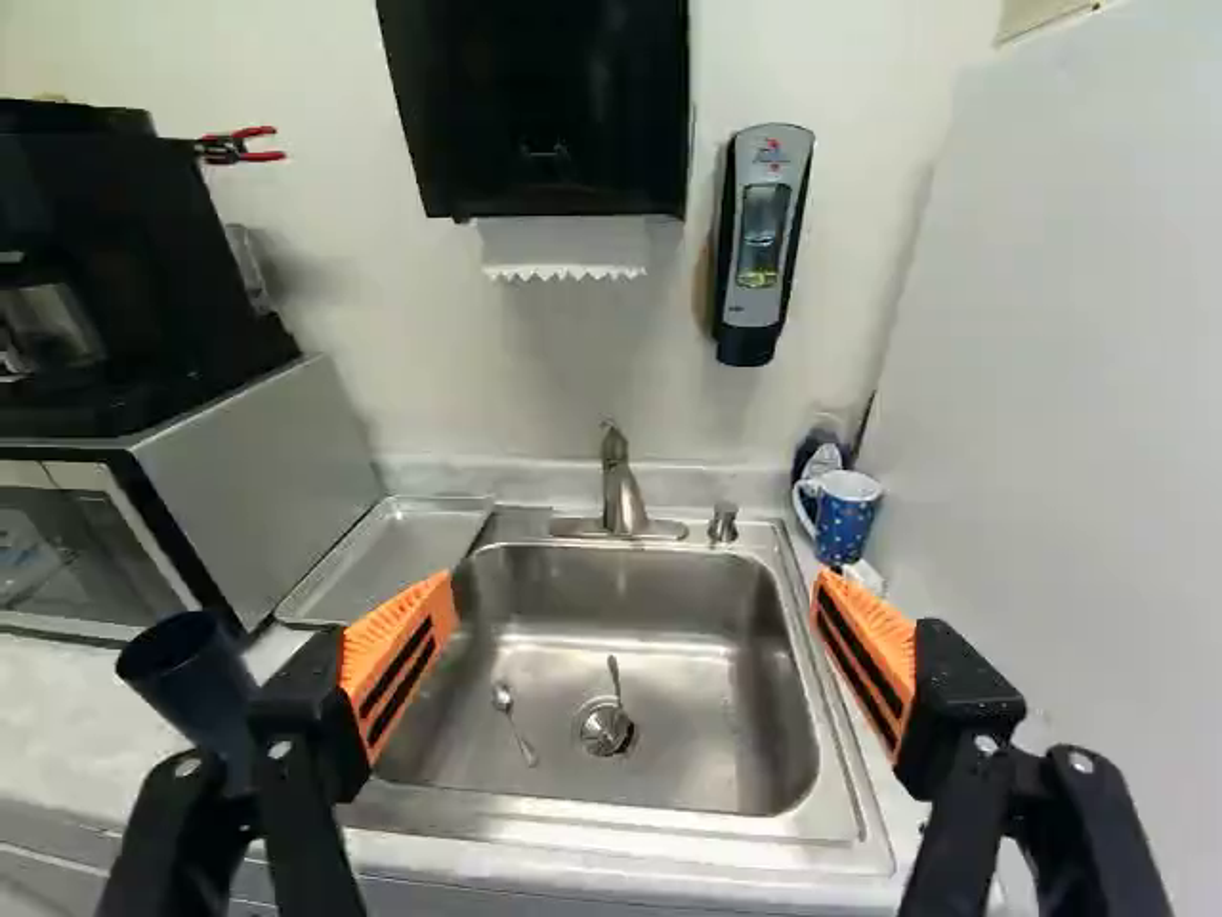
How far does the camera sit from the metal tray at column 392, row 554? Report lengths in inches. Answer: 31.8 inches
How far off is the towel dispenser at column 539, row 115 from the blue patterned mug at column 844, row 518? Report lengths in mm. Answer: 641 millimeters
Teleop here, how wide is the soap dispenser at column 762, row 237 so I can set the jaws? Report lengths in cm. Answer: 11.0 centimeters
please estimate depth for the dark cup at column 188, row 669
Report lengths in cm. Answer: 43.4 centimeters
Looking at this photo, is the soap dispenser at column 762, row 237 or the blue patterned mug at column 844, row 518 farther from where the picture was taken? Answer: the blue patterned mug
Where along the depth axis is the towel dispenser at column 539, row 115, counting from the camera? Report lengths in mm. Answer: 447 millimeters
